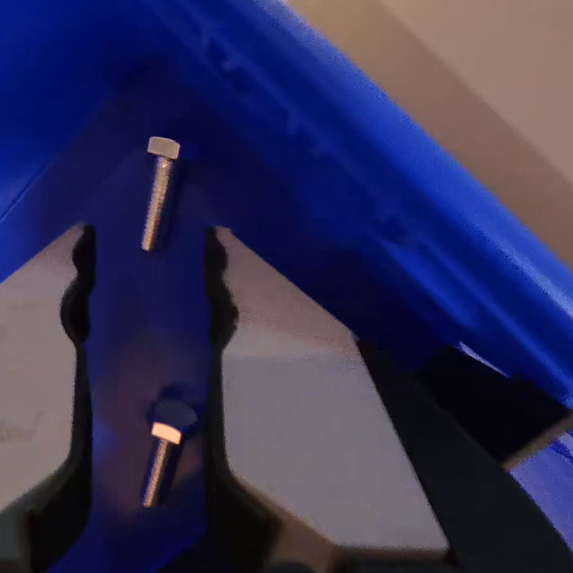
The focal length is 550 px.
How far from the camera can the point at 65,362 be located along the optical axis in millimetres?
82

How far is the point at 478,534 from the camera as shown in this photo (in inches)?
2.84

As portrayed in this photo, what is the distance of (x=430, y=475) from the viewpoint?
7.8cm

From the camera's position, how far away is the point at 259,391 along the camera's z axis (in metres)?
0.09

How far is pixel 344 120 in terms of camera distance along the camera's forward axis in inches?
3.40

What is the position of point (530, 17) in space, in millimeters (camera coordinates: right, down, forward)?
(65, -76, 176)

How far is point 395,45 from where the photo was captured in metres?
0.18

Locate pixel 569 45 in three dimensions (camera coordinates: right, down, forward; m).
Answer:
(0.075, -0.068, 0.177)

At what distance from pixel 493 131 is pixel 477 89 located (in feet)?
0.04

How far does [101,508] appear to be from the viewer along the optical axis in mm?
199

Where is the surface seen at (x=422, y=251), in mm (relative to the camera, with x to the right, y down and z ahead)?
(24, -7, 114)

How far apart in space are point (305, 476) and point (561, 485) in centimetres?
14.9

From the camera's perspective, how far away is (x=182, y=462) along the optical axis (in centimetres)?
19.5

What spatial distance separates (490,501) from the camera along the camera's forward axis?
77 millimetres
